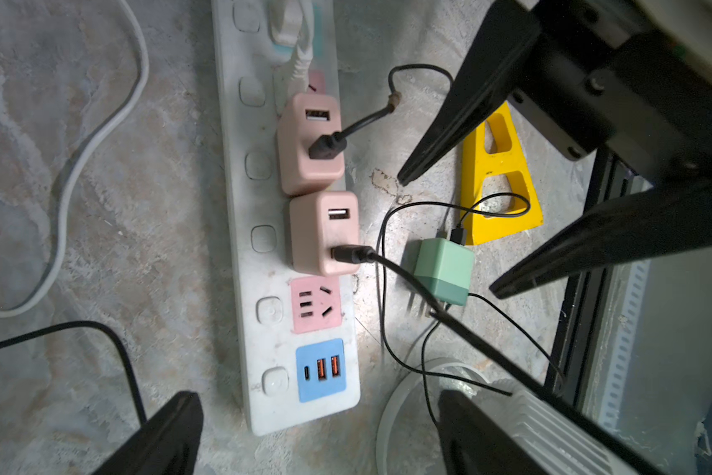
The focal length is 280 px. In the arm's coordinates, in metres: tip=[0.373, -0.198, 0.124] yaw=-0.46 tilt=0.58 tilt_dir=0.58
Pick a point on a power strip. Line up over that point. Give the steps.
Power strip: at (236, 259)
Where the gripper would land: (278, 334)
Offset right in the picture ~ -0.025 m
Offset up in the picture ~ 0.043 m
Picture right, in the arm's axes = (cos(yaw), sin(yaw)) = (cos(-0.46), sin(-0.46)) = (0.896, -0.444)
Picture up, in the arm's axes = (-sin(yaw), cos(yaw)) = (0.444, 0.896)
Move = offset right * picture right + offset up * picture up = -0.025 * (0.896, -0.444) + 0.043 * (0.444, 0.896) = (-0.003, 0.050) m
Goal = tip + move = (0.373, -0.198) + (-0.003, 0.050) = (0.370, -0.148) m
Distance to move = sqrt((-0.003)**2 + 0.050**2) = 0.050 m
Lined up to begin with (within 0.02 m)? 0.050 >= 0.02, so no
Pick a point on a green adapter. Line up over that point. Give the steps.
Green adapter: at (441, 268)
Where the gripper would land: (278, 334)
Offset right in the picture ~ 0.136 m
Offset up in the picture ~ 0.034 m
Picture right, in the arm's axes = (cos(yaw), sin(yaw)) = (cos(-0.46), sin(-0.46)) = (0.896, -0.444)
Picture up, in the arm's axes = (-sin(yaw), cos(yaw)) = (0.444, 0.896)
Move = offset right * picture right + offset up * picture up = 0.136 * (0.896, -0.444) + 0.034 * (0.444, 0.896) = (0.137, -0.030) m
Goal = tip + move = (0.373, -0.198) + (0.137, -0.030) = (0.510, -0.228) m
Distance to move = sqrt(0.137**2 + (-0.030)**2) = 0.140 m
Lined up to begin with (within 0.02 m)? 0.140 >= 0.02, so no
